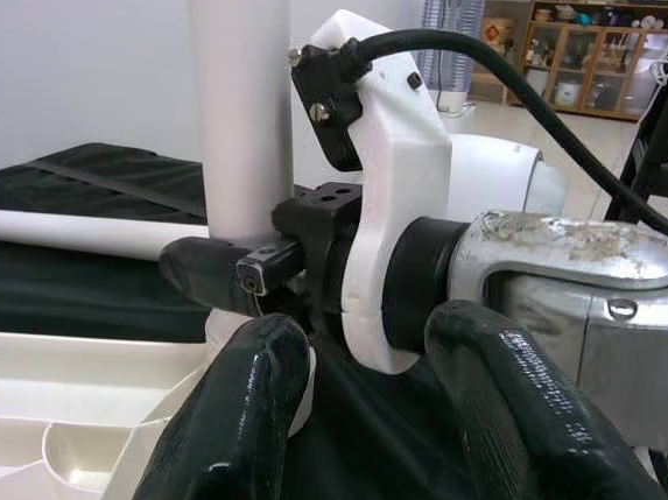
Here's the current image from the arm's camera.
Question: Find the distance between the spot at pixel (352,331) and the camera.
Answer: 14.5 cm

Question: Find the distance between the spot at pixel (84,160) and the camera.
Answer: 51.1 cm

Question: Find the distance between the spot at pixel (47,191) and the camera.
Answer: 42.9 cm

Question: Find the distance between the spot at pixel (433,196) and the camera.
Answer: 15.6 cm

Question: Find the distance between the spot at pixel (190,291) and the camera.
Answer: 17.7 cm

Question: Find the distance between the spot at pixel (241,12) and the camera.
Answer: 15.7 cm

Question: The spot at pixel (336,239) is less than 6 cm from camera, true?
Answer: no

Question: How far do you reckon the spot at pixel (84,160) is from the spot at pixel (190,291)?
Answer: 41.5 cm

